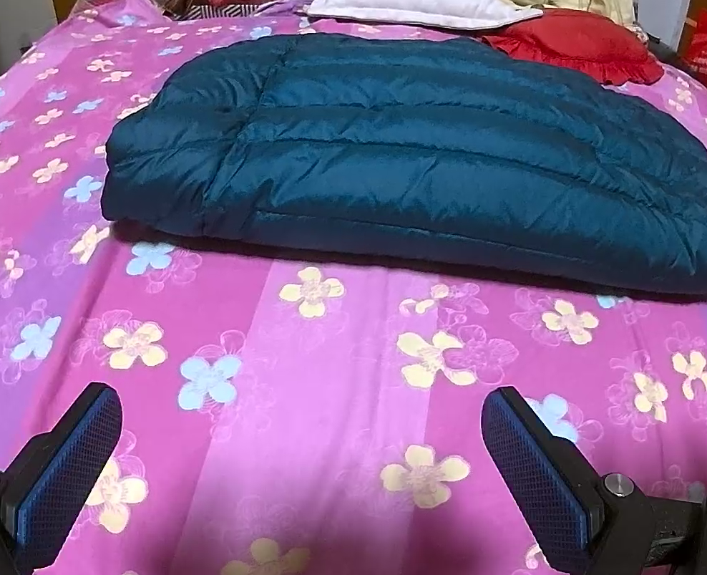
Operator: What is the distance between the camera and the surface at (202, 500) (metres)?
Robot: 0.190 m.
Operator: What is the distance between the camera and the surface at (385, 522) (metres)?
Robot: 0.193 m.
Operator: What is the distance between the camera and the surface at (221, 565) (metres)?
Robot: 0.170 m.
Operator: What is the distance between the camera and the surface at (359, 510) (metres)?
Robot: 0.196 m.
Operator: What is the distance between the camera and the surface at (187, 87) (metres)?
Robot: 0.297 m.
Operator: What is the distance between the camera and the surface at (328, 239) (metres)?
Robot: 0.278 m.
